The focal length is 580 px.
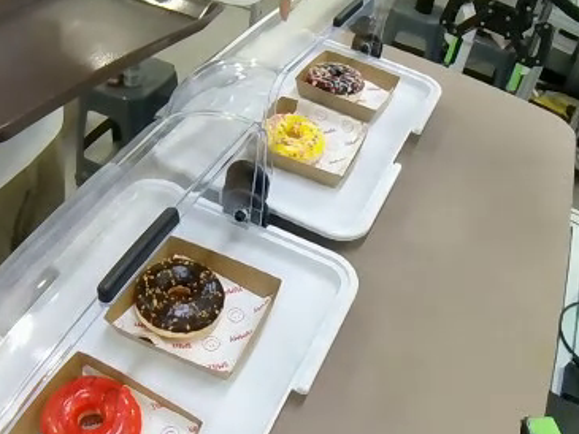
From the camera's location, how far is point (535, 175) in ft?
2.888

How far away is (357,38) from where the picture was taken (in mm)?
984

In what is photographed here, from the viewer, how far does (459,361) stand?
608mm

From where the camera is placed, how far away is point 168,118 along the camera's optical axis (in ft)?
1.847

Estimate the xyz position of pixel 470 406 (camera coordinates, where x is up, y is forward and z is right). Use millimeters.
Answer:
(-200, 570, 193)

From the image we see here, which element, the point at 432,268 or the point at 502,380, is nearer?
the point at 502,380

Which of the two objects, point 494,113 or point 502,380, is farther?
point 494,113

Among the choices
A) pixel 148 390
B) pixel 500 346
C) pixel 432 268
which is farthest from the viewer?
pixel 432 268

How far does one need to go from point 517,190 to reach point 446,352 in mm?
349

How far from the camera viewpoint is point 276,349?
578 millimetres

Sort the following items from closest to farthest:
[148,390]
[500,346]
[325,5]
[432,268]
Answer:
[148,390]
[500,346]
[432,268]
[325,5]

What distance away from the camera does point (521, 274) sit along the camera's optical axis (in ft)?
2.356

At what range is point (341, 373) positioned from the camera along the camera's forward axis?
0.577m

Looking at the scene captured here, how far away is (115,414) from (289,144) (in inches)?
17.05

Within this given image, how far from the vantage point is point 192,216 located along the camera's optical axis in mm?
672

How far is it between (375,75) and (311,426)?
63.7cm

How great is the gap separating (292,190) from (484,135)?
0.390 metres

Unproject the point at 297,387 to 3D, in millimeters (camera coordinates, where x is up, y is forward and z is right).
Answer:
(-162, 531, 7)

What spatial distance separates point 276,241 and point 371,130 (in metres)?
0.301

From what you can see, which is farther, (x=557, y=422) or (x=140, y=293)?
(x=557, y=422)

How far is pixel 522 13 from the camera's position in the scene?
61.6 centimetres

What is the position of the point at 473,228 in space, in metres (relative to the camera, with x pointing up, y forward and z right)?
(-0.014, 0.764, 0.252)

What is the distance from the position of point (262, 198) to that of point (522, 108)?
0.630 m
